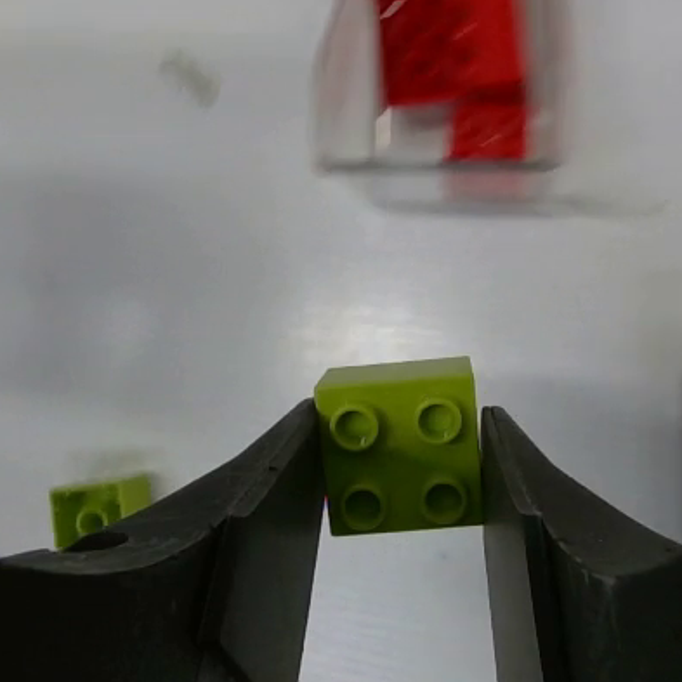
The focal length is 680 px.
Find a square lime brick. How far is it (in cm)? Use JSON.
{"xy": [401, 469], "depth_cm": 13.2}
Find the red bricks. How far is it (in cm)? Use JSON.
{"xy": [441, 26], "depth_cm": 25.4}
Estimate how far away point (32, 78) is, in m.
0.302
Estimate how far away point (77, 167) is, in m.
0.298
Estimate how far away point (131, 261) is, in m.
0.292
